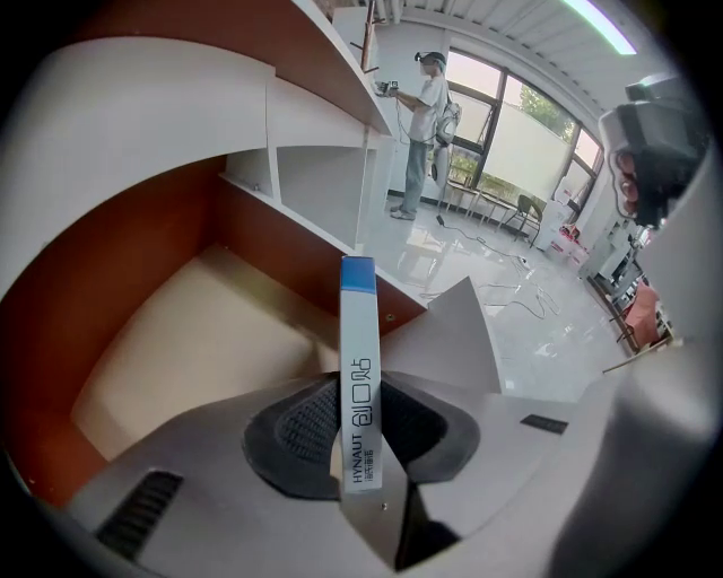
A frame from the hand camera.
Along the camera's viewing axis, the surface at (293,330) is 177 millimeters out.
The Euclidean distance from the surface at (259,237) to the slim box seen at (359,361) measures 157 millimeters.
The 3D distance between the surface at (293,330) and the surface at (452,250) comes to 1616 millimeters.
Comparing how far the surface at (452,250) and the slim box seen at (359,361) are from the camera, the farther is the surface at (452,250).
